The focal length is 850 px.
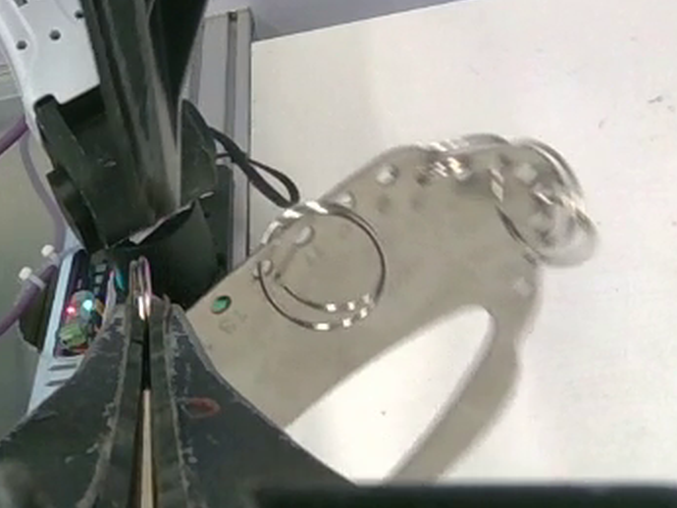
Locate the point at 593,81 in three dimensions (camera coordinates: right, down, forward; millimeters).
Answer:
(160, -113, 590)

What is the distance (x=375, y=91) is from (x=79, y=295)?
256 mm

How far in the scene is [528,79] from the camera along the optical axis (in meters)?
0.603

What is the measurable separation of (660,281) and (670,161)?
92 millimetres

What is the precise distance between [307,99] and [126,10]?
48.5 cm

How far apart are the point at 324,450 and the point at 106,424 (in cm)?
34.6

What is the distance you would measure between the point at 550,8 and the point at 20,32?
15.84 inches

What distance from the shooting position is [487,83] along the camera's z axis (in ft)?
1.993

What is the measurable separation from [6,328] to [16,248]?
0.075 m

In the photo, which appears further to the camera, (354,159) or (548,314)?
(354,159)

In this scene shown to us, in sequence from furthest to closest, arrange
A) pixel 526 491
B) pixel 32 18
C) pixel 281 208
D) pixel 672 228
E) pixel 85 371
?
pixel 281 208, pixel 672 228, pixel 32 18, pixel 85 371, pixel 526 491

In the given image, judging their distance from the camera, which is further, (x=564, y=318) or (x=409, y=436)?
(x=564, y=318)

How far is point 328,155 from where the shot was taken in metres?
0.578

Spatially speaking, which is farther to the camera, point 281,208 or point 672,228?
point 281,208

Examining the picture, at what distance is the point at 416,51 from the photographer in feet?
2.115

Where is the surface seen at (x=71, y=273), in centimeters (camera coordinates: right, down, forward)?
(-17.8, 1.3, 54.4)

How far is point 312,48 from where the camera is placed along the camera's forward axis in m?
0.671

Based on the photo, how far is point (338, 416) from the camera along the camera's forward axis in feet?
1.434

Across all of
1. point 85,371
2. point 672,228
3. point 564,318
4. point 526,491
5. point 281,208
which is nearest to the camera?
point 526,491

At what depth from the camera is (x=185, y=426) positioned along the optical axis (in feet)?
0.294

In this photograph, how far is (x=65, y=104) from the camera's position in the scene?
1.353 feet

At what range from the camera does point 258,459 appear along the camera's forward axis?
0.083m

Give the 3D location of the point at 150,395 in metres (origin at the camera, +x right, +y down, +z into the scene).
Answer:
(-0.023, 0.017, 0.102)
